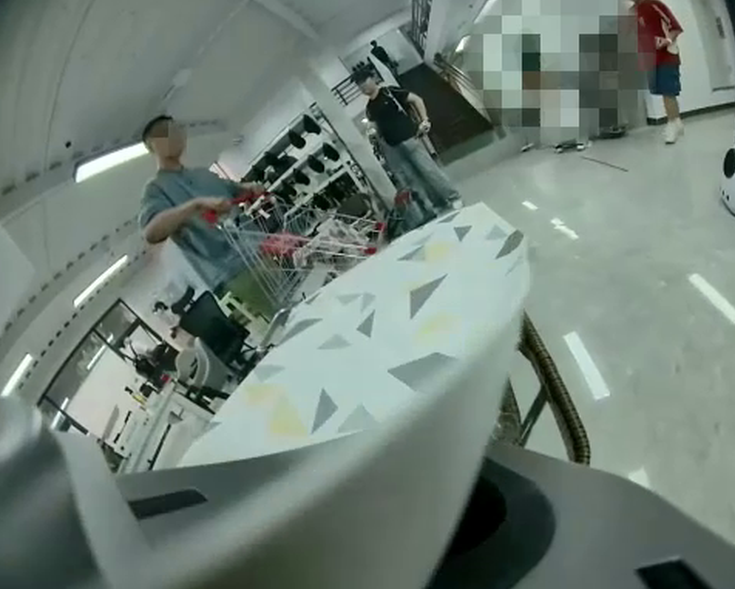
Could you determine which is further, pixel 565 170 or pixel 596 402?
pixel 565 170

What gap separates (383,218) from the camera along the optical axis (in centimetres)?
311.6

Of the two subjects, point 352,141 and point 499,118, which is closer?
point 352,141

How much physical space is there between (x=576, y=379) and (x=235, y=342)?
2.639m

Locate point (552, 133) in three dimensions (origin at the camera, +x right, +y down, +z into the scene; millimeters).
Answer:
(1949, -1867, 1835)

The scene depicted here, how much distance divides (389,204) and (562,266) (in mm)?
2746

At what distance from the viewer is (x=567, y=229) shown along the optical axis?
45.90 inches

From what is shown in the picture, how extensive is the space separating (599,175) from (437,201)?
5.514 feet

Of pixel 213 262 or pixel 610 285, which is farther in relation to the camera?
pixel 213 262

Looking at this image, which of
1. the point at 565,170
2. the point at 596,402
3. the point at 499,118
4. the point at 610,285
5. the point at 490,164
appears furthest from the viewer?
the point at 499,118

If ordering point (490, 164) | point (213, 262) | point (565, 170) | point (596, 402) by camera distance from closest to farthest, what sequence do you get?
point (596, 402) < point (213, 262) < point (565, 170) < point (490, 164)

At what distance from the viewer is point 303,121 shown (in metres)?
2.529

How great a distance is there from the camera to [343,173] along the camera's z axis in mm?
2926

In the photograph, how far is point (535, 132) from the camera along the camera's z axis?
2498 mm

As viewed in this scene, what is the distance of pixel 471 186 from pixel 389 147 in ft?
3.943

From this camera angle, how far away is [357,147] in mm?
3087

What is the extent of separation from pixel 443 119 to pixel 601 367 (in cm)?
599.1

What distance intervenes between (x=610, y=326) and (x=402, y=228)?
8.125 feet

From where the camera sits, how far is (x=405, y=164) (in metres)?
2.285

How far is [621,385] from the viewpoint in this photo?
1.579 feet

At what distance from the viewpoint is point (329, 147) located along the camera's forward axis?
267.8 cm

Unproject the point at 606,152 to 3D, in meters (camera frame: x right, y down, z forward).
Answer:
(2.340, -1.552, 1.442)

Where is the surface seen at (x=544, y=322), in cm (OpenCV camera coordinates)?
(80.7, 12.2, 88.2)
